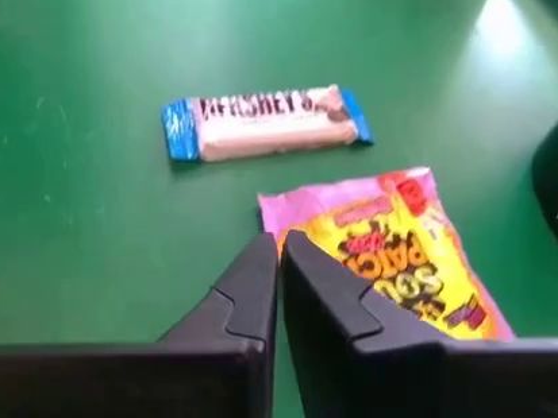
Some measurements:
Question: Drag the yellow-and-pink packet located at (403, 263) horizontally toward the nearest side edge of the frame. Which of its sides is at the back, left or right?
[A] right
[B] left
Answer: [B]

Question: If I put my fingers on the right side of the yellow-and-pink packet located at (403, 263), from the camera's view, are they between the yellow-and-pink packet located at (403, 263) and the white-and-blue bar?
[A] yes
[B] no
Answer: [B]

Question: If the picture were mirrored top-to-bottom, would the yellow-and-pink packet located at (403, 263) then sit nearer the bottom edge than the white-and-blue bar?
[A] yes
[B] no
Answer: [B]

